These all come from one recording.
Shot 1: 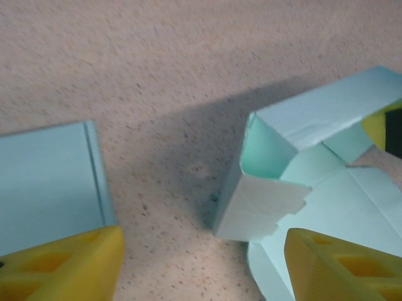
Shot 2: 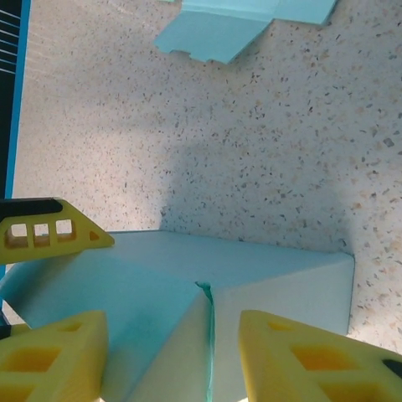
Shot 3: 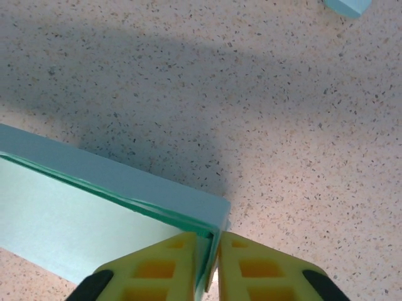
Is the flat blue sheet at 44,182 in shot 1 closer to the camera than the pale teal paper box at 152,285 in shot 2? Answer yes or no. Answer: No
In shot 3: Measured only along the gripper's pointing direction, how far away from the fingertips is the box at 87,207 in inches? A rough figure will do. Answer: 1 in
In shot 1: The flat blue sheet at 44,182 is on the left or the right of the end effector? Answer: Left
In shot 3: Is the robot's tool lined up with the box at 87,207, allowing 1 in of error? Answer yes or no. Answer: No
